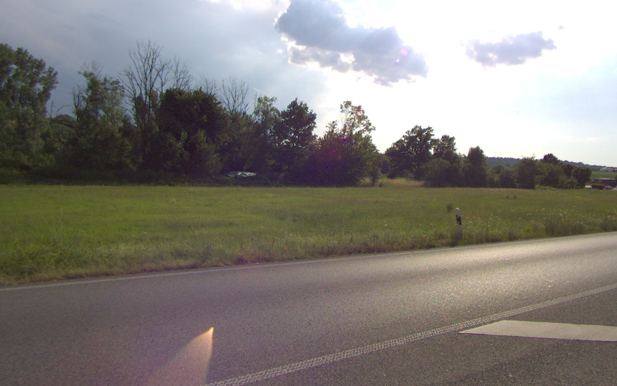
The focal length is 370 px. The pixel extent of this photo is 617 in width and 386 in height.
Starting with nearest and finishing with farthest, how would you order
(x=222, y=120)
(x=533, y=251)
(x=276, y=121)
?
(x=533, y=251) < (x=222, y=120) < (x=276, y=121)

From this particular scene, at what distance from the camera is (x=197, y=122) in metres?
51.5

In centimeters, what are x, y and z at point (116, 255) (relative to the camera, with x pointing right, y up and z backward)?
(-363, -113, -696)

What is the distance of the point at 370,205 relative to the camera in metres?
21.5

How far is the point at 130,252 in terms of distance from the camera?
22.7 feet

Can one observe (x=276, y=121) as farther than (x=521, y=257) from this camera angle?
Yes

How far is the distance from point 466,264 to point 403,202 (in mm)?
17131

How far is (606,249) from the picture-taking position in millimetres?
9900

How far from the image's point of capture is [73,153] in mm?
35867

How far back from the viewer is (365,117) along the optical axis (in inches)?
2377

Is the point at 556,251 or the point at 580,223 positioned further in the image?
the point at 580,223

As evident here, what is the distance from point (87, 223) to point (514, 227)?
1480 centimetres

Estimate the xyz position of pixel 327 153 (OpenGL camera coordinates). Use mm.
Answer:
(2887, 5780, -55850)

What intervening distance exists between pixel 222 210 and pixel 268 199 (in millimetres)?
7021

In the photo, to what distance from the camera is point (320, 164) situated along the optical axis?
55864 mm

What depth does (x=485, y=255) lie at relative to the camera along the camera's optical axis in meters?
8.53

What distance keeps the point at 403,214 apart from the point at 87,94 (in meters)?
36.7

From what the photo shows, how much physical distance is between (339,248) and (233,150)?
62907mm

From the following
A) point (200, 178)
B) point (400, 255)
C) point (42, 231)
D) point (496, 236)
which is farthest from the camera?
point (200, 178)

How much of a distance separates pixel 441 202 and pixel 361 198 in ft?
17.0

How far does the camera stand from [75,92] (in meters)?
38.9

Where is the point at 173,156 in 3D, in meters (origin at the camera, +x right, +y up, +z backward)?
(-15.82, 4.14, -43.19)

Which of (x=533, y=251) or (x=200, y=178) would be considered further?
(x=200, y=178)
